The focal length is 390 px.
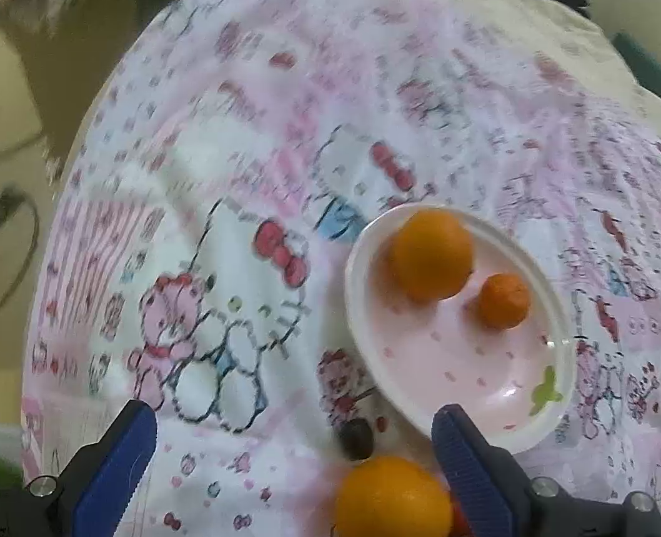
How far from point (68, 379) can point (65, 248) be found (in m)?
0.101

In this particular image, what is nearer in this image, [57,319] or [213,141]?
[57,319]

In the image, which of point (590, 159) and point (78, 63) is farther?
point (78, 63)

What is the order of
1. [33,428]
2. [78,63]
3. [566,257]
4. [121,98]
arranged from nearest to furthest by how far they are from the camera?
[33,428]
[121,98]
[566,257]
[78,63]

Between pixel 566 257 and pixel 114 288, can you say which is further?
pixel 566 257

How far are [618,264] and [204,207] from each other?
0.443 m

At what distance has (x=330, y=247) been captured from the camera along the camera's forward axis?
0.270 metres

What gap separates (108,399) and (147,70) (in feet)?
0.911

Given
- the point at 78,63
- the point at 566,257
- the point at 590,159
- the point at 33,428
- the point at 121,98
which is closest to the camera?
the point at 33,428

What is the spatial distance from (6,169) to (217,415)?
3.648 feet

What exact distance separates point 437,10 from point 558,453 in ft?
2.228

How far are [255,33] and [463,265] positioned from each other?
12.83 inches

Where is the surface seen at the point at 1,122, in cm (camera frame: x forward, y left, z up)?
(87.5, 108.2, 53.6)

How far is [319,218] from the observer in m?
0.285

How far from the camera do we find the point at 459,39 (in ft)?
1.832

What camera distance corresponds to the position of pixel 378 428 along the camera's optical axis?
8.46 inches

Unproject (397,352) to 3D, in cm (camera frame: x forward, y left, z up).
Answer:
(24.4, -4.4, -5.4)

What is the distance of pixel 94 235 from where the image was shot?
24.6 cm

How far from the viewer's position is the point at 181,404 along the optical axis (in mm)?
179

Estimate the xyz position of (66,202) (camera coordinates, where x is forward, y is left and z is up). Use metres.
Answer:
(0.240, 0.198, 0.055)

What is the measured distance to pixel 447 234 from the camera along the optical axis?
24.6cm

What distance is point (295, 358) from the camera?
21.4 cm

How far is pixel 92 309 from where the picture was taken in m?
0.208
